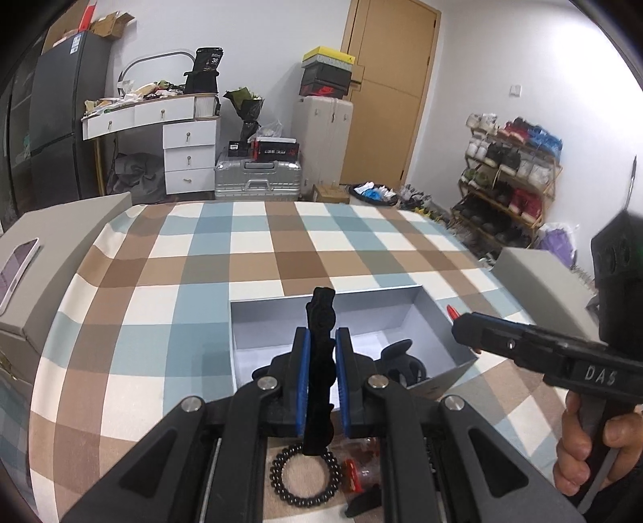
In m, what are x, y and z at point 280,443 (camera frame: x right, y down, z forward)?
(-0.030, 0.123, 0.148)

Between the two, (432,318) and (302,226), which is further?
(302,226)

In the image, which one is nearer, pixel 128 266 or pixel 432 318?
pixel 432 318

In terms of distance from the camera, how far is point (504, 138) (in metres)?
1.01

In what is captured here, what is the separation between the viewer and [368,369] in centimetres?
8.7

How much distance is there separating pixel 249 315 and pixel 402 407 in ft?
0.49

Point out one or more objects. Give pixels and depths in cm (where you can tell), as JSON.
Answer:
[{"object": "phone", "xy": [16, 270]}, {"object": "checked tablecloth", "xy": [281, 241], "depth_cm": 38.2}, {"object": "black bead bracelet", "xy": [306, 475]}, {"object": "black hair clip", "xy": [320, 362], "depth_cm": 10.8}, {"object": "open grey box", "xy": [281, 310], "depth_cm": 19.8}]

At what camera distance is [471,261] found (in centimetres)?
44.8

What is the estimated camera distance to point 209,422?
60 mm

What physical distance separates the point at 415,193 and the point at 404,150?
499 millimetres

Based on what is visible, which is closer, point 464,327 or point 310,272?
point 464,327

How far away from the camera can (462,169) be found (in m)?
1.66

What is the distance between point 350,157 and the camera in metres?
2.01

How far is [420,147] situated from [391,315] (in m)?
2.40

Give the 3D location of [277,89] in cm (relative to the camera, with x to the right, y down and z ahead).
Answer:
(-33.6, -140.3, 146.5)

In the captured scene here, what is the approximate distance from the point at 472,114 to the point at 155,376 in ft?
6.30

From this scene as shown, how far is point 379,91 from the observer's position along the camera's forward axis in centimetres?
166.5

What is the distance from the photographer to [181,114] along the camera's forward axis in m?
1.02
